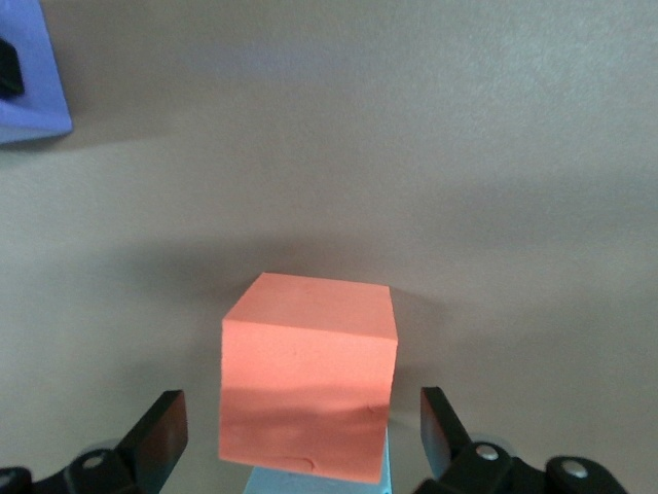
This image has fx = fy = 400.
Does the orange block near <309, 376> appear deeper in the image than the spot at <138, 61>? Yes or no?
No.
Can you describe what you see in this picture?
An orange block sits on top of a light blue one between two black gripper fingers, above a plain grey surface, with part of a blue-purple object in the top left corner.
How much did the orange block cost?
I can't tell from the photo.
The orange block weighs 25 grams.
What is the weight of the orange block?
The orange block weighs 25 grams.
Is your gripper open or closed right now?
It's open.
